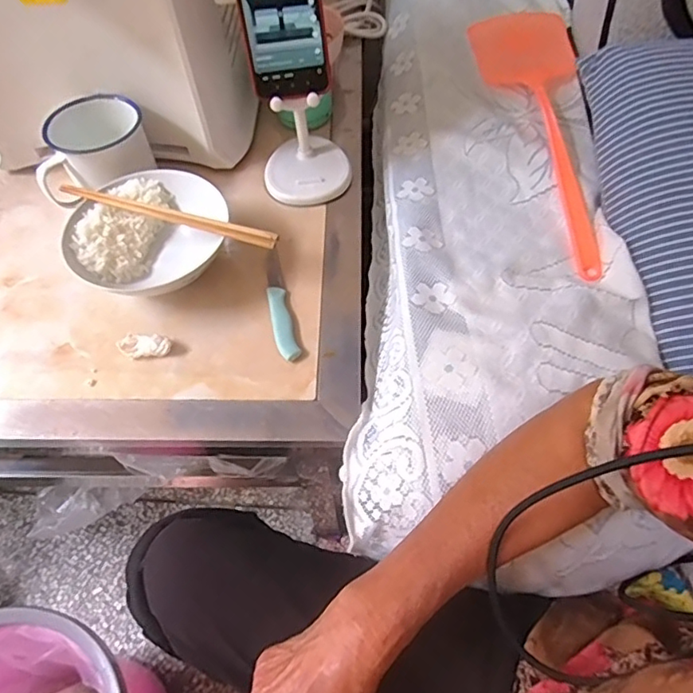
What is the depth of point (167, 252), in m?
0.508
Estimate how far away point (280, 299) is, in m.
0.521
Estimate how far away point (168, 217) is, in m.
0.506
